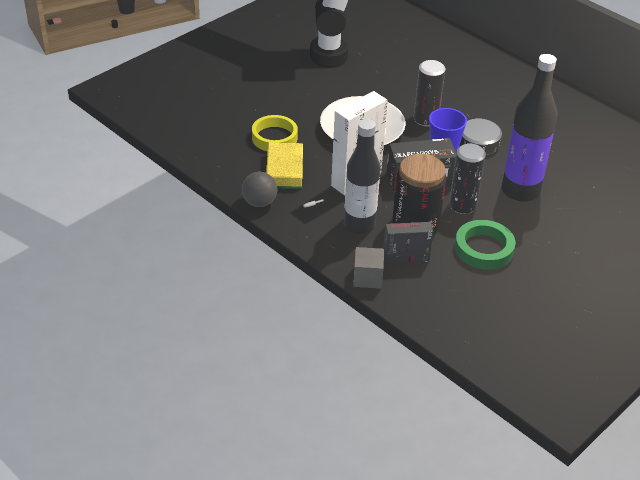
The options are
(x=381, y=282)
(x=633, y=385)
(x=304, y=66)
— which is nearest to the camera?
(x=633, y=385)

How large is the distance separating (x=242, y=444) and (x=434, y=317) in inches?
30.71

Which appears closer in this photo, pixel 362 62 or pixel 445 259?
pixel 445 259

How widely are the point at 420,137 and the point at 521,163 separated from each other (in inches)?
10.59

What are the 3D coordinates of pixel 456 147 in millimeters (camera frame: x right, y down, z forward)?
(272, -184, 2154)

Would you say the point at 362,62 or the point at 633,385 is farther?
the point at 362,62

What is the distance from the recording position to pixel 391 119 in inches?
88.36

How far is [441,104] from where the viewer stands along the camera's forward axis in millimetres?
2309

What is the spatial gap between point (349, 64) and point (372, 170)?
0.568 metres

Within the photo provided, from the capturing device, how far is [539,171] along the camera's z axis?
2041 millimetres

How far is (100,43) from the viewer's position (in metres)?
3.632

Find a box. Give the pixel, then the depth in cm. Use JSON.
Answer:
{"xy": [407, 242], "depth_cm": 191.7}

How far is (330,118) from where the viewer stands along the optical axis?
7.340 ft

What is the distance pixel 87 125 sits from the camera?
330.2 cm

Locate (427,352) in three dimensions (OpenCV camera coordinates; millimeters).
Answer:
(179, 187, 1801)

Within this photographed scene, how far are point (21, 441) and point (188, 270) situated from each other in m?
0.647

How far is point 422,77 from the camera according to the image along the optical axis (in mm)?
2173

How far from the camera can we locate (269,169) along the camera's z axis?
208.4cm
